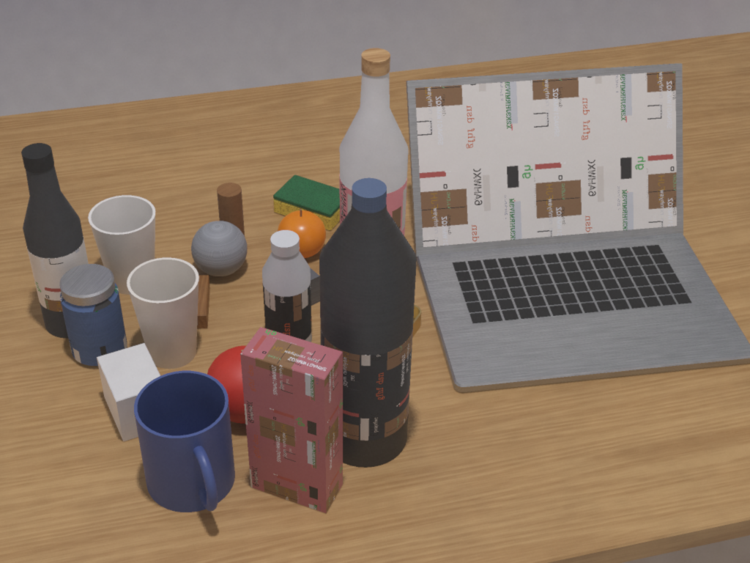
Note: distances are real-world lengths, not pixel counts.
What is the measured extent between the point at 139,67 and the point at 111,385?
2.214 m

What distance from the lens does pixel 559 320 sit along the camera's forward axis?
1285mm

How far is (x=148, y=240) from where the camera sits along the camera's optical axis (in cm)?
128.4

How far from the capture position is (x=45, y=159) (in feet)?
3.719

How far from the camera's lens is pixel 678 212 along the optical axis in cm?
141.3

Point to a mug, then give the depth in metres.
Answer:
(190, 455), 1.028 metres

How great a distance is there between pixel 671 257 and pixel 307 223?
0.450m

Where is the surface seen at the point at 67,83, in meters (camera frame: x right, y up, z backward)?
(-0.854, 0.549, -3.105)

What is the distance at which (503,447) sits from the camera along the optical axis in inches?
45.29

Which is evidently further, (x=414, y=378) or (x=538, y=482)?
(x=414, y=378)

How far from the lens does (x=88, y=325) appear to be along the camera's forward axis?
1185 mm

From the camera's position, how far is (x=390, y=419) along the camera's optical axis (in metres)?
1.093

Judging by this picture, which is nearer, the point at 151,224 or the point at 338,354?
the point at 338,354

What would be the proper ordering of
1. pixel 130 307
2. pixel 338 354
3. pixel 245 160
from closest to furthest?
pixel 338 354 < pixel 130 307 < pixel 245 160

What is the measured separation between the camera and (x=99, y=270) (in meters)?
1.196

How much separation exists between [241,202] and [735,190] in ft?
2.193

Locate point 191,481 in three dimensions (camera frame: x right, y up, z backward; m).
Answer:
(-0.172, -0.188, -1.051)

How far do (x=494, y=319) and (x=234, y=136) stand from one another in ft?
1.714

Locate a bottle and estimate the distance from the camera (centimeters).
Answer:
[287,288], 118.9 centimeters
